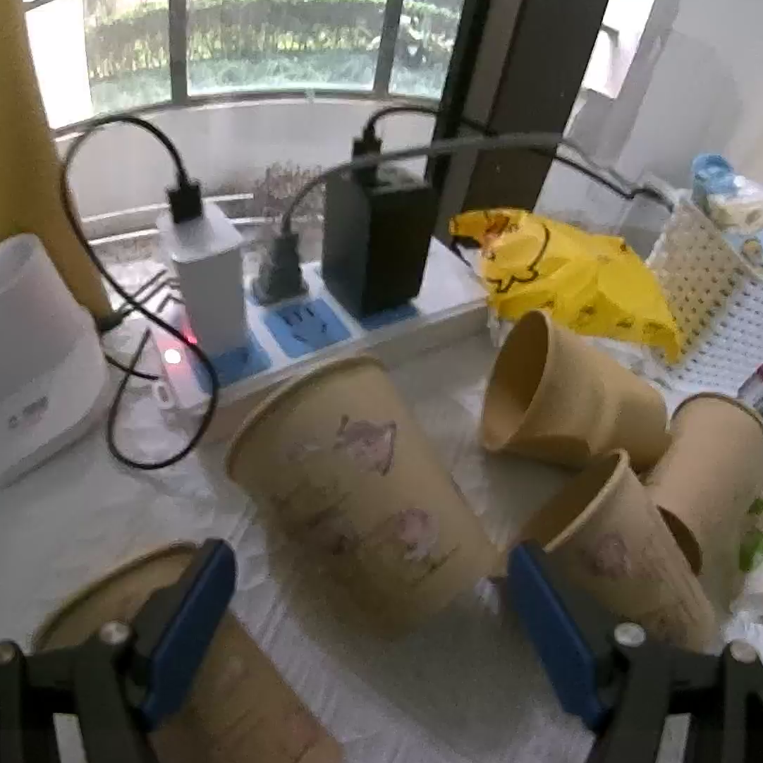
### In the picture, is the power strip located at (302, 326) further left or further right than the white two-hole appliance located at (13, 361)?
right

### Okay, so there's the power strip located at (302, 326). Is the printed tan cup located at (365, 495) closer to the camera than that, or farther?
closer

### in this photo, which way does the plain cup located at (563, 396) have to slide to end up at the power strip located at (302, 326): right or left?
left

### Taking the plain cup located at (563, 396) as the reference point, is the printed tan cup located at (365, 495) to the right or to the left in the picture?
left

### width of the printed tan cup located at (365, 495) more than 0.94 in? Answer yes or no.
Yes.

